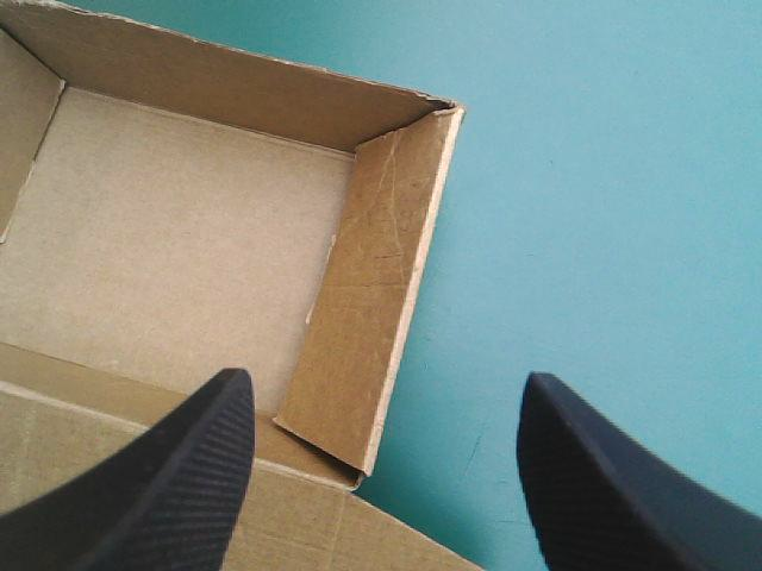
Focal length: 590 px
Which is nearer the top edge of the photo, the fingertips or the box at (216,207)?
The box at (216,207).
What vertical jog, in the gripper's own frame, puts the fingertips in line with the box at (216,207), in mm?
31 millimetres down.
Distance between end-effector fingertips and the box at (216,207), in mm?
287 millimetres.
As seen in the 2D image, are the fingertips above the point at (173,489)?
Yes.
